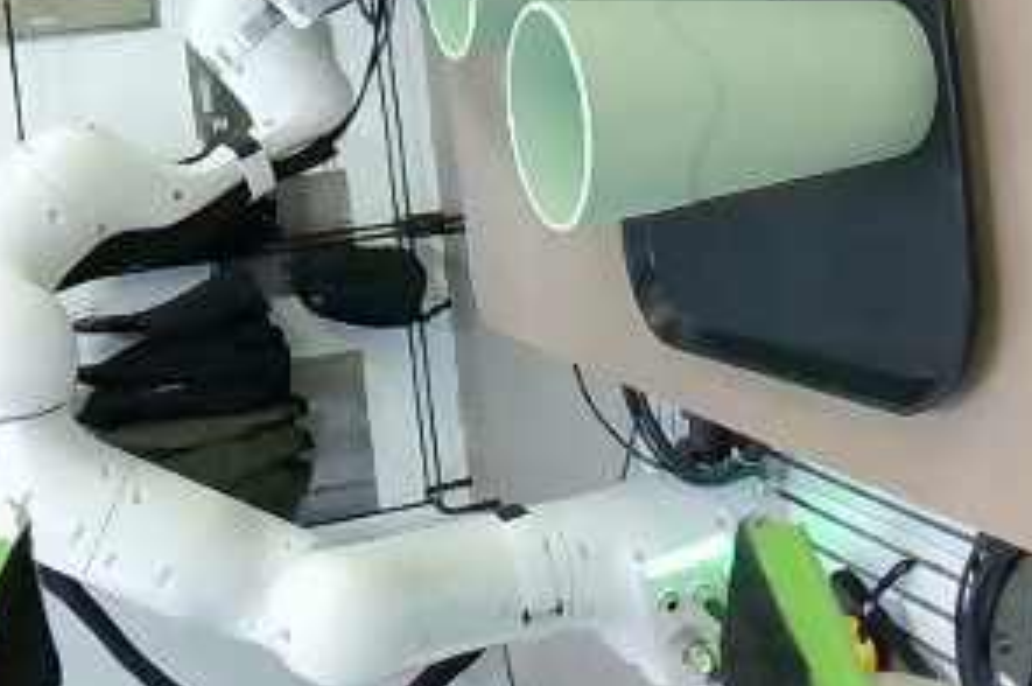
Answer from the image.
Input: What's the overall length of the cup at (652,106)? A rough figure will do.
Output: 172 millimetres.
Input: Give your best guess for how wide the cup at (652,106) is. A rough figure will do.
Output: 72 millimetres.
Input: The tray at (830,281) or the cup at (652,106): which one is nearer the camera?
Output: The cup.
